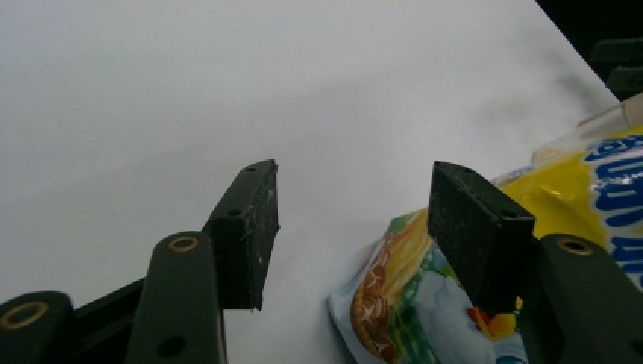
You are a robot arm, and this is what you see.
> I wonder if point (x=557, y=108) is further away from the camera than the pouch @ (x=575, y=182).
yes
